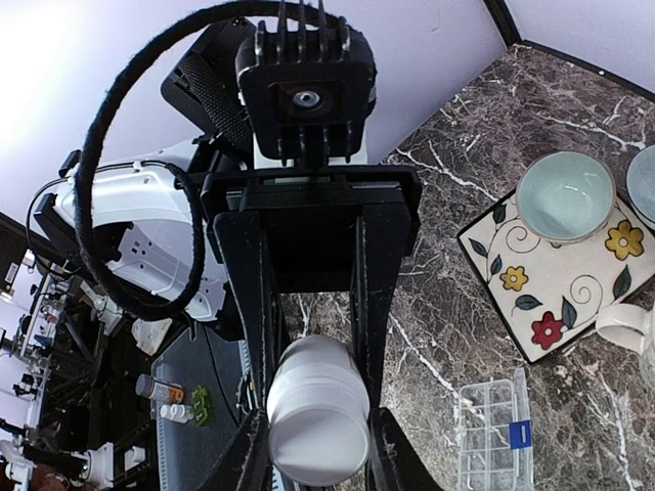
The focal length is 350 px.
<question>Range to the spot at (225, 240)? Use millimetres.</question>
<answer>135 mm, roughly.</answer>
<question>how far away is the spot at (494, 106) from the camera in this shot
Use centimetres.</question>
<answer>I'd estimate 53 cm.</answer>
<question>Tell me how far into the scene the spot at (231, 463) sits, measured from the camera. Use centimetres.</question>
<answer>It's 6 cm away.</answer>
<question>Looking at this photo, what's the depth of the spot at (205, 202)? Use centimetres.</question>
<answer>Roughly 15 cm from the viewpoint.</answer>
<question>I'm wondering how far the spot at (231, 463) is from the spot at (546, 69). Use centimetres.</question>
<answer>That's roughly 69 cm.</answer>
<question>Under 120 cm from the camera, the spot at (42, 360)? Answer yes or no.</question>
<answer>No</answer>
